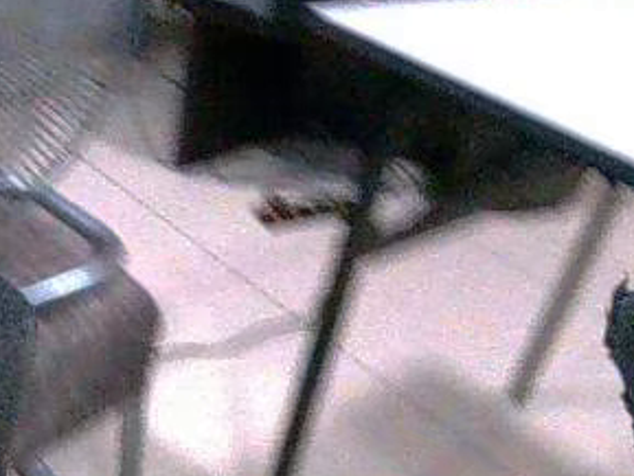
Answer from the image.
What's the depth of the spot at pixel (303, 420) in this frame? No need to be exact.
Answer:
88cm
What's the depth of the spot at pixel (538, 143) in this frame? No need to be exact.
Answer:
59cm
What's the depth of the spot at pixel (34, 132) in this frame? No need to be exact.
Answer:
72cm
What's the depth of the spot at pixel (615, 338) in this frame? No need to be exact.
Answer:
10cm
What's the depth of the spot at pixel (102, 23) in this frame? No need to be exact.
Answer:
70cm
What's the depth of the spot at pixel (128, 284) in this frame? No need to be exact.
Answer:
80cm
